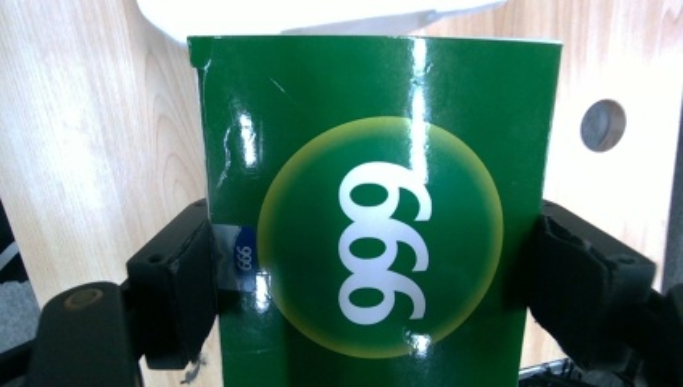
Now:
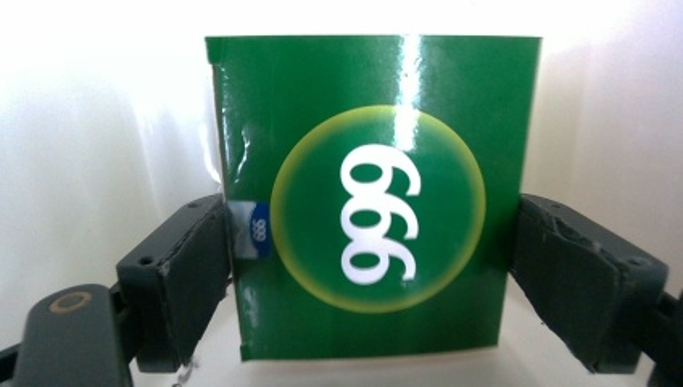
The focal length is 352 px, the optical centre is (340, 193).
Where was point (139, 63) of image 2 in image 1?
out of view
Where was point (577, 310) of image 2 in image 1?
on the gripper
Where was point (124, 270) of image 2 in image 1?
on the gripper
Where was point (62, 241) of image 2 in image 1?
[156, 55]
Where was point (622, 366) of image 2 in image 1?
on the gripper
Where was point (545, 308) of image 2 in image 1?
on the gripper
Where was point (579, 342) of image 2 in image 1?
on the gripper
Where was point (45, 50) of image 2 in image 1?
out of view
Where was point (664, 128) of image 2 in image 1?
out of view
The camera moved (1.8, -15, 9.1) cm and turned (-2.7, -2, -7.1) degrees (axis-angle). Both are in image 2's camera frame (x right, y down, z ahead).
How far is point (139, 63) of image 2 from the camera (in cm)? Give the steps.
Same point in image 1: out of view, so can't triangulate
Estimated depth ≈ 14.4 cm
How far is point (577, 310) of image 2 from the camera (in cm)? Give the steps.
Same point in image 1: it moves with the camera, so can't triangulate
Estimated depth ≈ 7.2 cm
